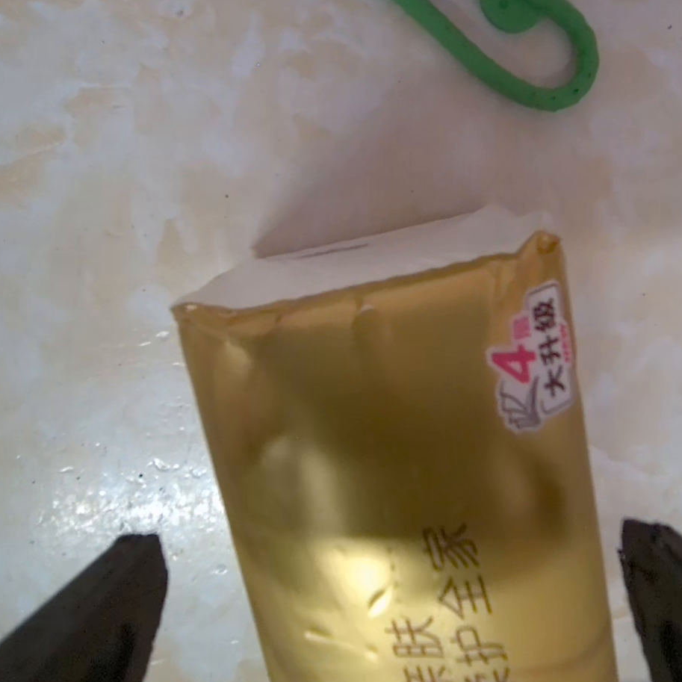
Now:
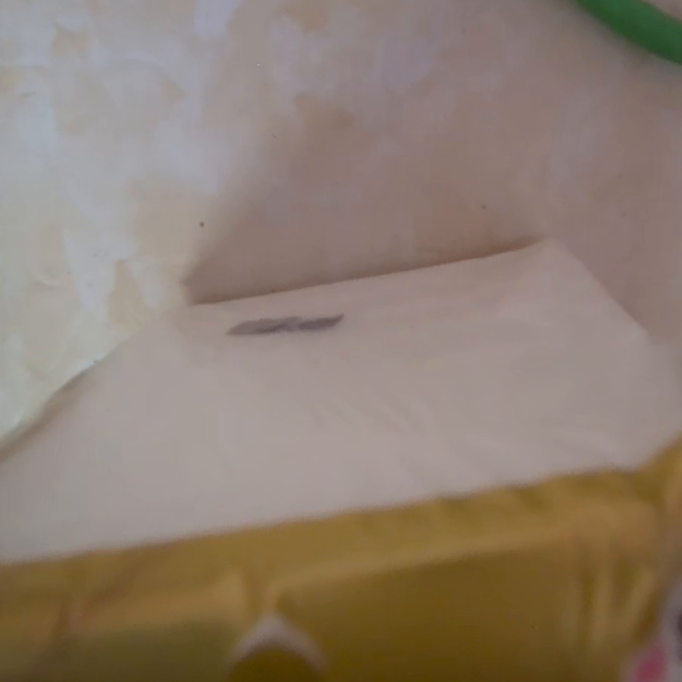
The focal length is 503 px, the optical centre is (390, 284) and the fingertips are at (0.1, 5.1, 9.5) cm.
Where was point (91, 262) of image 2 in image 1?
[148, 220]
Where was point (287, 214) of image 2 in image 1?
[285, 192]
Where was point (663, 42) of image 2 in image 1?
[516, 94]
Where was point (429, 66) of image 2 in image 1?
[378, 102]
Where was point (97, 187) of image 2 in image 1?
[158, 169]
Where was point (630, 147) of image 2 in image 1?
[502, 157]
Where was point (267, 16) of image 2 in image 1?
[277, 66]
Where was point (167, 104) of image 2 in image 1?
[209, 117]
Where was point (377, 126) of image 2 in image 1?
[345, 137]
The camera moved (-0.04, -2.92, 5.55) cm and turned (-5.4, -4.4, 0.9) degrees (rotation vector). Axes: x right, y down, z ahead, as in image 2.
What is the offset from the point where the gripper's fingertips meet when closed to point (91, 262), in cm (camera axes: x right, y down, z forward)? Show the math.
Match in image 1: (148, 220)
Lens distortion: small
With the camera's turn undone = (148, 220) rotated by (5.4, 4.4, -0.9) degrees = (189, 178)
Shift in x = 189 − 91 = 98 px
Pixels from centre = 189 − 390 = -201 px
Depth = (focal length × move right − pixels from centre × move ahead) / shift = (503 × (-0.04) − (-201) × 5.55) / 98 = (-20.12 − (-1115.55)) / 98 = 1095.43 / 98 = 11.2 cm
Right of the camera = (x − centre x) × depth / focal length = (91 − 390) × 11.2 / 503 = -6.7 cm
Down from the camera = (y − centre y) × depth / focal length = (262 − 284) × 11.2 / 503 = -0.5 cm
Offset = (right, down, depth) − fingertips = (-6.7, -0.5, 11.2) − (0.1, 5.1, 9.5) = (-6.8, -5.6, 1.7) cm
Is that point where the fingertips would close? no
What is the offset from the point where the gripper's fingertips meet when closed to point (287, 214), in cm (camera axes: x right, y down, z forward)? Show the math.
Match in image 1: (285, 192)
Lens distortion: small
With the camera's turn undone = (285, 192) rotated by (5.4, 4.4, -0.9) degrees = (321, 145)
Shift in y = 145 − 214 = -69 px
Pixels from centre = 145 − 284 = -139 px
Depth = (focal length × move down − pixels from centre × move ahead) / shift = (503 × (-2.92) − (-139) × 5.55) / (-69) = (-1468.76 − (-771.45)) / (-69) = -697.31 / (-69) = 10.1 cm
Right of the camera = (x − centre x) × depth / focal length = (287 − 390) × 10.1 / 503 = -2.1 cm
Down from the camera = (y − centre y) × depth / focal length = (214 − 284) × 10.1 / 503 = -1.4 cm
Offset = (right, down, depth) − fingertips = (-2.1, -1.4, 10.1) − (0.1, 5.1, 9.5) = (-2.2, -6.5, 0.6) cm
Is that point where the fingertips would close? no
